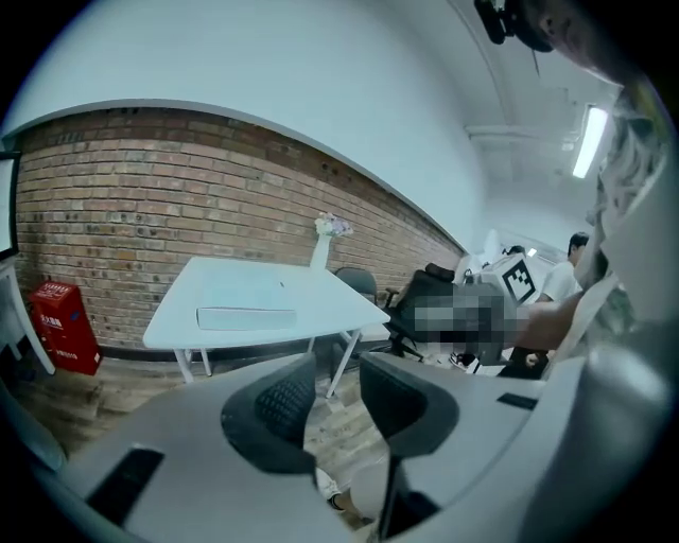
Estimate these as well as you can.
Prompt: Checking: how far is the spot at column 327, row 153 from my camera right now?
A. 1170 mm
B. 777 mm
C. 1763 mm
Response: B

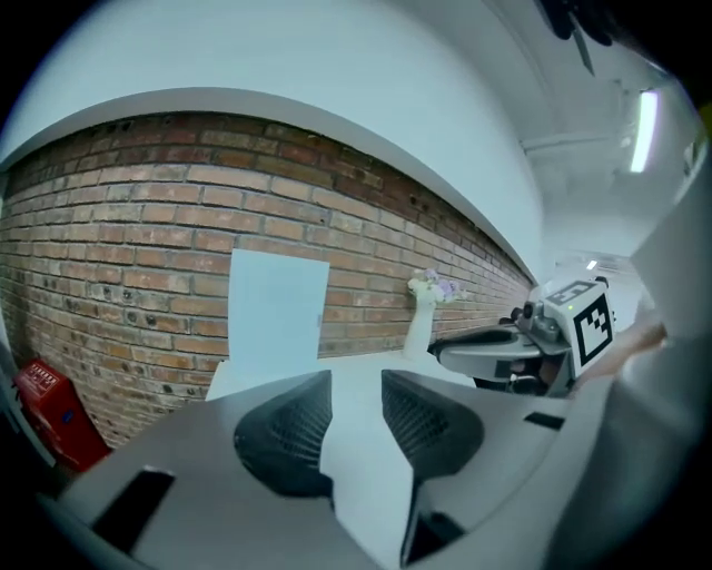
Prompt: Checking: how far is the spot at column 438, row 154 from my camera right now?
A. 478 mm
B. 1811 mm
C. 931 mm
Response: A

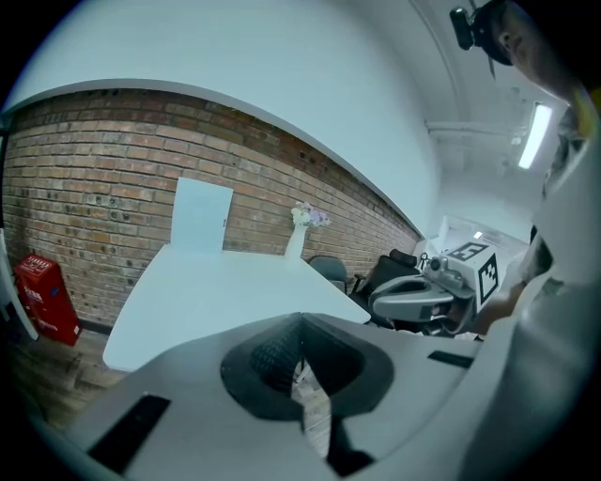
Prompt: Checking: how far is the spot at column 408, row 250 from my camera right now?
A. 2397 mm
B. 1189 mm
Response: A

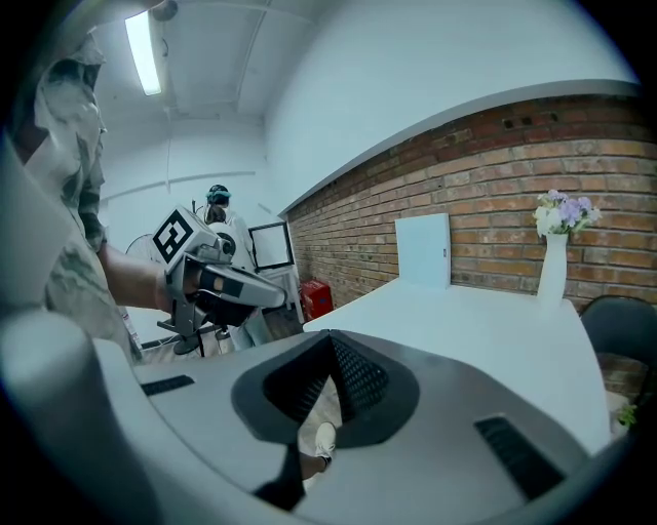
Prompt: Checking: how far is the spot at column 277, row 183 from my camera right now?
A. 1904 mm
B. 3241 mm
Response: A

